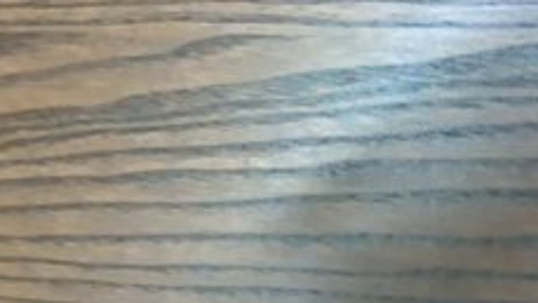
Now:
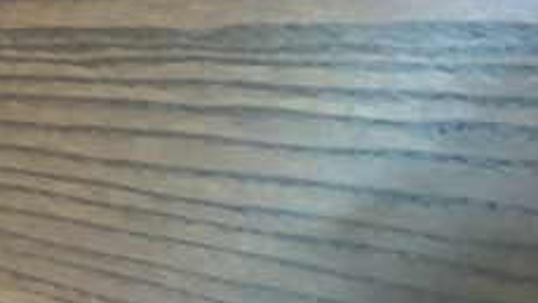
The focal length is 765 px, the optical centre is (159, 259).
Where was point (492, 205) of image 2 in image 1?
[389, 236]
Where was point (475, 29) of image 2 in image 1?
[347, 75]
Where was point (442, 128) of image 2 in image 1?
[332, 169]
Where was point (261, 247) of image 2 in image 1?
[185, 302]
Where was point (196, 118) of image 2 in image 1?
[106, 187]
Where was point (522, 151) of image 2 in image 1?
[408, 183]
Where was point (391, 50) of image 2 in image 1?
[274, 103]
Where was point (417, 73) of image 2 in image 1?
[301, 122]
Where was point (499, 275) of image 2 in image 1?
[406, 302]
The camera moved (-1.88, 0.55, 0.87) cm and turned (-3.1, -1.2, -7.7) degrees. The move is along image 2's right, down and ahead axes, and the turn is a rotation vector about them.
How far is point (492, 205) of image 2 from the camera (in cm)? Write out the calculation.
Match in image 1: (389, 236)
Lens distortion: small
With the camera's turn undone = (389, 236) rotated by (3.1, 1.2, 7.7) degrees = (411, 227)
Disparity in x = 411 - 492 = -81 px
Pixels from centre = 411 - 159 = 252 px
Depth = (focal length * move right - pixels from centre * move ahead) / disparity = (765 * (-1.88) - 252 * 0.87) / (-81) = (-1438.2 - 219.24) / (-81) = -1657.44 / (-81) = 20.5 cm
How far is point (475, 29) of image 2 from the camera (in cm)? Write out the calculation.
Match in image 1: (347, 75)
Lens distortion: small
With the camera's turn undone = (347, 75) rotated by (3.1, 1.2, 7.7) degrees = (393, 58)
Disparity in x = 393 - 475 = -82 px
Pixels from centre = 393 - 159 = 234 px
Depth = (focal length * move right - pixels from centre * move ahead) / disparity = (765 * (-1.88) - 234 * 0.87) / (-82) = (-1438.2 - 203.58) / (-82) = -1641.78 / (-82) = 20.0 cm
